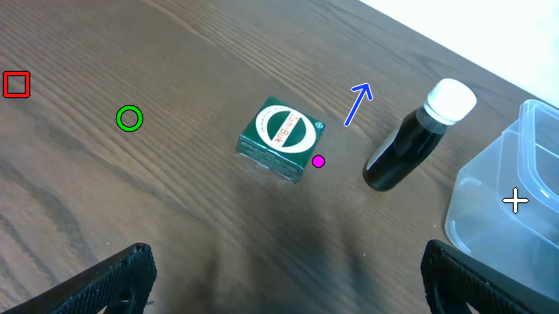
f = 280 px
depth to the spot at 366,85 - 15.0 inches
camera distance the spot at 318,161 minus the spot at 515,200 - 2.9 inches
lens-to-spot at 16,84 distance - 9.5 inches
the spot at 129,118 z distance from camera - 9.9 inches
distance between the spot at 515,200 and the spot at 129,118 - 12.6 inches
